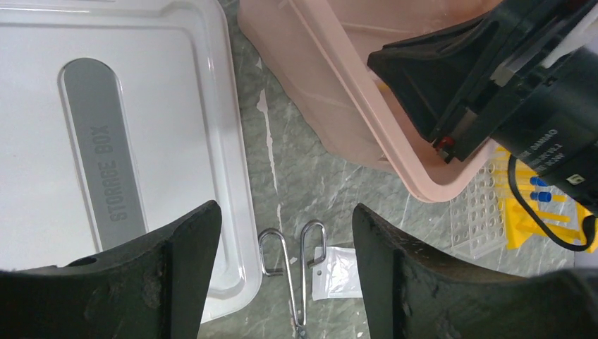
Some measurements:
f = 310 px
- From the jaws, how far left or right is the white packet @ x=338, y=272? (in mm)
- Probably 51 millimetres to the right.
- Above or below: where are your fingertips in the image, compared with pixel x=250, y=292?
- The fingertips appear above pixel x=250, y=292 in the image.
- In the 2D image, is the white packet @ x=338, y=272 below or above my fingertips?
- The white packet @ x=338, y=272 appears below the fingertips in the 2D image.
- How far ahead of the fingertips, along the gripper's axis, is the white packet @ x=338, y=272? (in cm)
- The white packet @ x=338, y=272 is 4.8 centimetres ahead.
